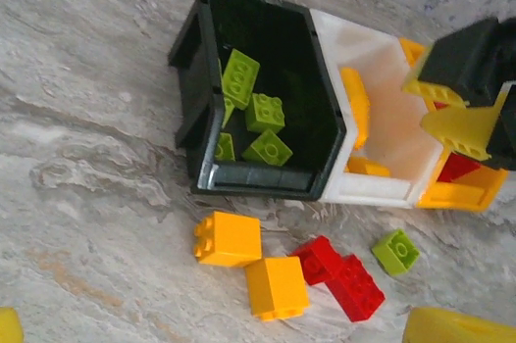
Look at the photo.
Operator: Which edge of the photo, left or right, is the green brick located at (394,252) farther from?
Robot: Left
Operator: Suppose the arm on whichever side of the frame is closer handles the green brick located at (394,252). Is that the right-side arm?
Robot: Yes
